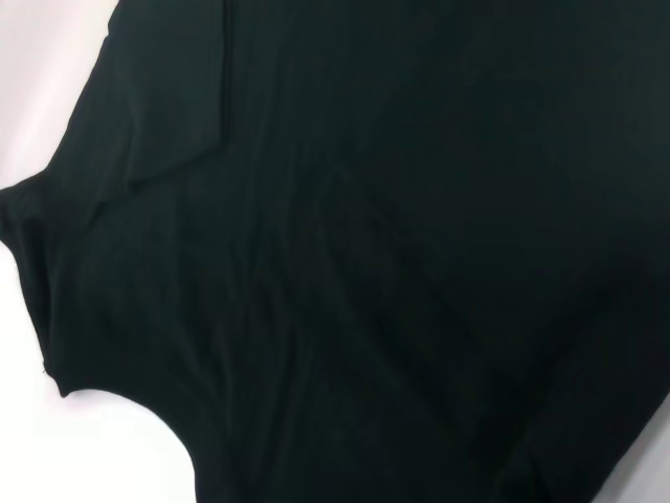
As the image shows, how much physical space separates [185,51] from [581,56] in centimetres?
27.1

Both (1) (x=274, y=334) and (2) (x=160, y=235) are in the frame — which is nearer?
(1) (x=274, y=334)

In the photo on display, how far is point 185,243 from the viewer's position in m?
0.37

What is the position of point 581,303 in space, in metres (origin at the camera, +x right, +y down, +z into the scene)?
(0.081, 0.017, 0.215)

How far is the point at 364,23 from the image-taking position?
0.32 meters

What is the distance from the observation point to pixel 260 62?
36.9cm

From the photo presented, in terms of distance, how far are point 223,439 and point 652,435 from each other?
187 millimetres

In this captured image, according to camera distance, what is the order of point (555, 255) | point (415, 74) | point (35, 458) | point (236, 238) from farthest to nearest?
point (35, 458), point (236, 238), point (415, 74), point (555, 255)

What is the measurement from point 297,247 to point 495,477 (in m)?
0.14

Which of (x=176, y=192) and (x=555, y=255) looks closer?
(x=555, y=255)

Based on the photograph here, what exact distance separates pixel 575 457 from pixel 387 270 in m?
0.10

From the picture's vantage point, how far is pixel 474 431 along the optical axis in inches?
8.86

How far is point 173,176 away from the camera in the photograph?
394 millimetres

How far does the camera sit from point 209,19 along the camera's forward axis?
41.4cm

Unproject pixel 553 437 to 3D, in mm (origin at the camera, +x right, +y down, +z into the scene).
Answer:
(70, 60, 210)

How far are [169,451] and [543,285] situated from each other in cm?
21.0

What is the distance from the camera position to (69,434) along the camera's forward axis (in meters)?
0.39

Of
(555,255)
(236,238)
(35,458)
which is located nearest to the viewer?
(555,255)

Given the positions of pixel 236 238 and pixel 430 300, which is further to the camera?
pixel 236 238

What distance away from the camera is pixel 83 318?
414 millimetres

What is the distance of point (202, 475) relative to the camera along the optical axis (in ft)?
1.00

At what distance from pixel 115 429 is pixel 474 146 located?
0.829 ft

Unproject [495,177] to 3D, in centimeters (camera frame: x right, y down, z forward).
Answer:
(6.0, -2.9, 24.8)
